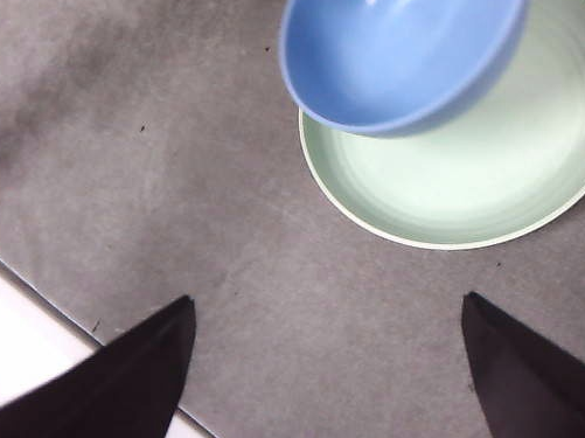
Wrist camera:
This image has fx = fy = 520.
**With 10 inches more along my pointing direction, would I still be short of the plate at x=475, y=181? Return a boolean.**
false

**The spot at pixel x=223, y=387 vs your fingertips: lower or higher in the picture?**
lower

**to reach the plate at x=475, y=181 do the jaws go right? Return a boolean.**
true

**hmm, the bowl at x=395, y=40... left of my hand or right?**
right

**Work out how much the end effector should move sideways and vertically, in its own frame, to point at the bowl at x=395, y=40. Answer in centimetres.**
3.9 centimetres to the right, 3.9 centimetres up

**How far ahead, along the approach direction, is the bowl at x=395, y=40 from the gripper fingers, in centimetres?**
21.7 centimetres

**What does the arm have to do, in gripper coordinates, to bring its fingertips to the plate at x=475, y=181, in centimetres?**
9.2 centimetres to the right, 4.6 centimetres down, 20.5 centimetres forward

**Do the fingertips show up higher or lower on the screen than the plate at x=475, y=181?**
lower

